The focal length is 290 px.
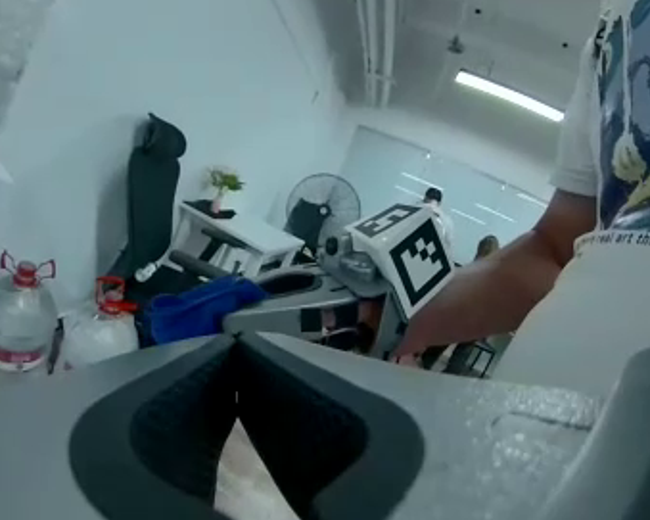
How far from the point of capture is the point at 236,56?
1.314 m

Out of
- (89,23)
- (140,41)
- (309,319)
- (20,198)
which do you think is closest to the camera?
(309,319)

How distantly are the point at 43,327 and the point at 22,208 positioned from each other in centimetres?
42.0

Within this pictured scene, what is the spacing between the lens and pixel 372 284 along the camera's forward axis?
0.810ft

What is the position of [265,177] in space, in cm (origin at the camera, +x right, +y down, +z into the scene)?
(-49.3, -69.9, 238.3)

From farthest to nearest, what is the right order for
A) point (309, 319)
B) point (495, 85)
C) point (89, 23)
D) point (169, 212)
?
1. point (495, 85)
2. point (169, 212)
3. point (89, 23)
4. point (309, 319)

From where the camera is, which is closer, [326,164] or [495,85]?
[495,85]

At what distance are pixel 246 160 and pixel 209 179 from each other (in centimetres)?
41.4

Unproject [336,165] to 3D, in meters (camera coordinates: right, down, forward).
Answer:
(0.194, -1.269, 3.907)

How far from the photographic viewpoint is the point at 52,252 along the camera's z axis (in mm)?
832

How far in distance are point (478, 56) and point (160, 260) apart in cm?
363.5

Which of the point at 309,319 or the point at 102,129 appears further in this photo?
the point at 102,129

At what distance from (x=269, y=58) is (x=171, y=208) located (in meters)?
1.257

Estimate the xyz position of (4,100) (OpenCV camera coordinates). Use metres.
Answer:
(-0.725, -0.330, 0.333)

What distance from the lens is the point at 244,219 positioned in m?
1.859

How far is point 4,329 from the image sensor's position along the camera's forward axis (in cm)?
56.4

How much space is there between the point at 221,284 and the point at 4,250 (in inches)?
40.11

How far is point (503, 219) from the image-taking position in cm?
357.6

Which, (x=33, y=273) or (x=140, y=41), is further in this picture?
(x=140, y=41)

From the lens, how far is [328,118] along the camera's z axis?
10.968 feet

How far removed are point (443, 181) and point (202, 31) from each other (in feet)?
11.132

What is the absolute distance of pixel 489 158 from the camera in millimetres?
3540

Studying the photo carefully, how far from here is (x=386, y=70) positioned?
112.14 inches
